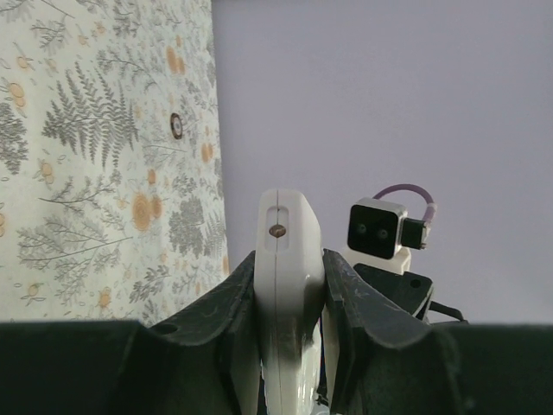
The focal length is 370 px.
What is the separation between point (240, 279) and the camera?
0.11 meters

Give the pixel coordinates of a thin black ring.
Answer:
(176, 127)

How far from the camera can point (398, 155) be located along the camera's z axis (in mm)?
798

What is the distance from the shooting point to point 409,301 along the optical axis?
24.0 cm

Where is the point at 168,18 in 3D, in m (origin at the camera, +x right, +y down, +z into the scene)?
(-0.163, -0.288, 0.578)

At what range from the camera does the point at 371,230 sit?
0.29m

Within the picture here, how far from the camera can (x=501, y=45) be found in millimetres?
766

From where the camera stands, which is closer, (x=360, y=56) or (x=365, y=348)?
(x=365, y=348)

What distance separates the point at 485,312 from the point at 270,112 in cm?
64.5

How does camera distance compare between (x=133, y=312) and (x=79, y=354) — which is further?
(x=133, y=312)

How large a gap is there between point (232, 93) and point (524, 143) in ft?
2.13

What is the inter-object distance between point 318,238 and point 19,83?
0.28m

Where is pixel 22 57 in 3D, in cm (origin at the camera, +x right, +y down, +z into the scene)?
(-18.9, -11.1, 28.9)

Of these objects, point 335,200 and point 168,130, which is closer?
point 168,130

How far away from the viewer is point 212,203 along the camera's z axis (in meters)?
0.74

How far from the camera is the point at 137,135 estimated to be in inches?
17.97

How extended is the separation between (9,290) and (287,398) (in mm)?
227

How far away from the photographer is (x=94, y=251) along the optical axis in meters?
0.36

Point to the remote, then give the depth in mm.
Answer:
[288, 251], 110 mm
